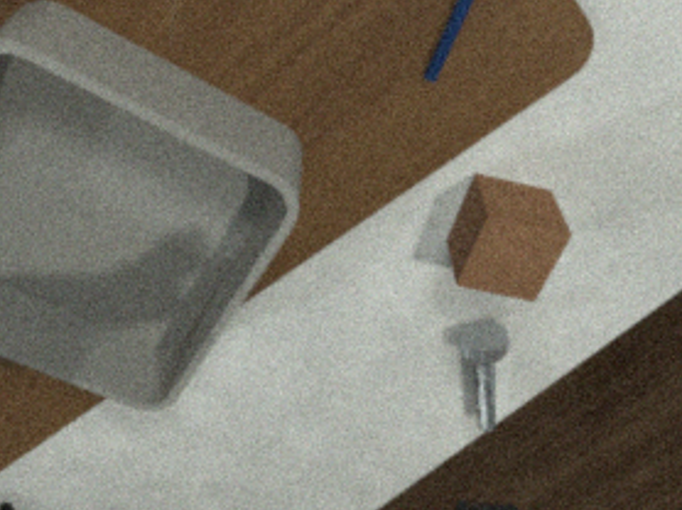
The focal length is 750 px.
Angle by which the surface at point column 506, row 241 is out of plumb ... 90°
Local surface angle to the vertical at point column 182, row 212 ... 90°
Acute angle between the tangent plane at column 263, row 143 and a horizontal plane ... 90°
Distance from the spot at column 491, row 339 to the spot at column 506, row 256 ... 5.3 centimetres
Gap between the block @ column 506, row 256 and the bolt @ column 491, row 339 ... 3.0 centimetres
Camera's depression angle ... 55°
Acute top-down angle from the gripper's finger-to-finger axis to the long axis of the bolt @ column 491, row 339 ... 80°
